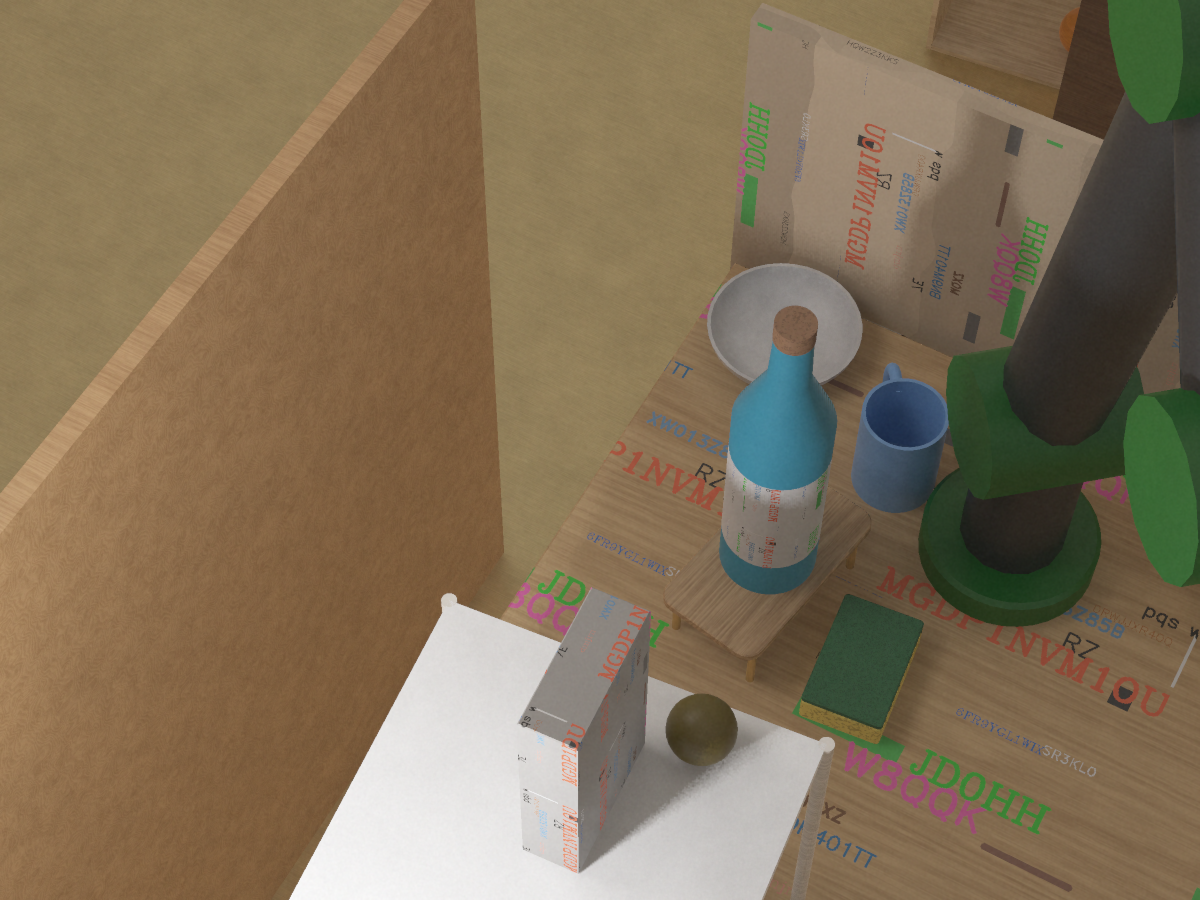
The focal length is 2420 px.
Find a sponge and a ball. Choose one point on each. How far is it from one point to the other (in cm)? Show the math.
Sponge: pixel (861, 668), depth ~ 186.5 cm
Ball: pixel (701, 729), depth ~ 149.7 cm
Difference across the image ~ 13.9 cm
Depth difference = 186.5 - 149.7 = 36.8 cm
Straight-line distance = sqrt(difference across the image**2 + depth difference**2) = sqrt(13.9**2 + 36.8**2) = 39.3 cm
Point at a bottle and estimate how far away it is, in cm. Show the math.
Location: (778, 465)
Edge pixels: (728, 444), (832, 455)
Size in pixels = sqrt((832 - 728)**2 + (455 - 444)**2) = 105 px
Real size ~ 7.5 cm
Depth = focal length * real size / size in pixels = 2420 * 7.5 / 105 = 172.9 cm
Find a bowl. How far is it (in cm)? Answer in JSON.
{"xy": [756, 310], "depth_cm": 208.3}
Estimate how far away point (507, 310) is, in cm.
299.1
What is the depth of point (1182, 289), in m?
1.330
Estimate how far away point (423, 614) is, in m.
2.624
